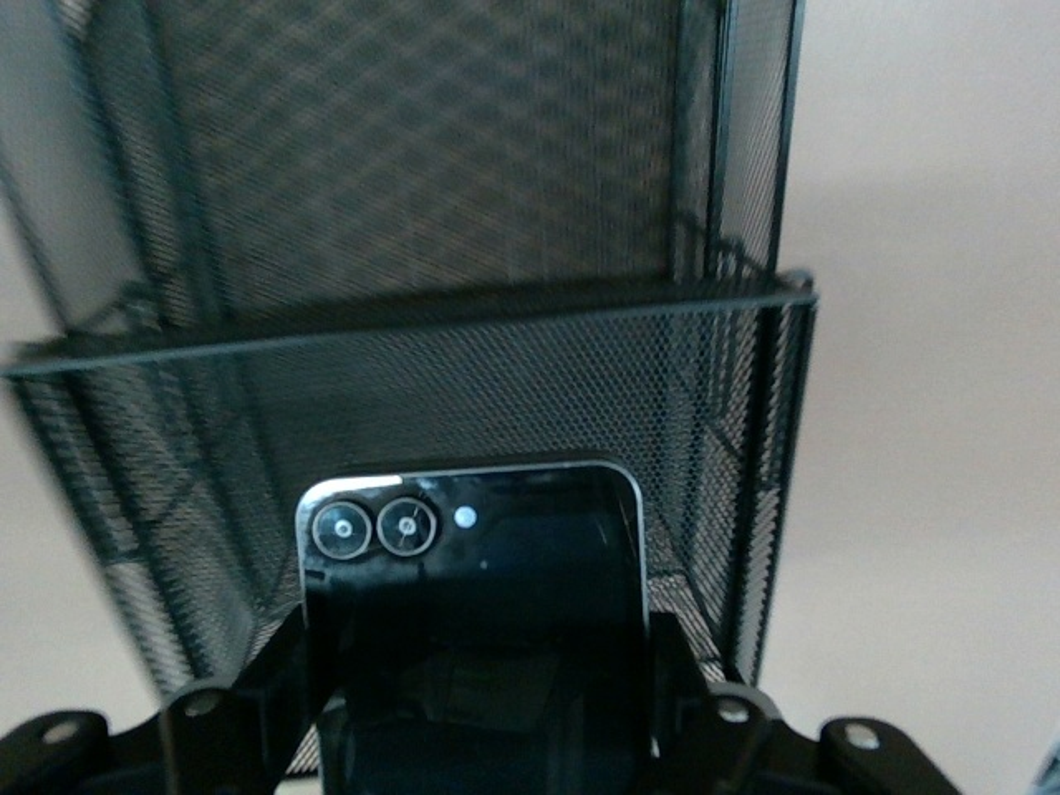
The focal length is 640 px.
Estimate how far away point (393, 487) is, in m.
0.136
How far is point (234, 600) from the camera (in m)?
0.309
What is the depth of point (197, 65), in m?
0.284
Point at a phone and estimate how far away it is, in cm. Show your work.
Location: (476, 603)
Endpoints: (309, 639), (647, 625)
Span in the image = sqrt((647 - 309)**2 + (639 - 625)**2) = 338 px
Actual span ~ 7.4 cm
Distance from the camera = focal length * actual span / span in the image = 640 * 7.4 / 338 = 14.0 cm
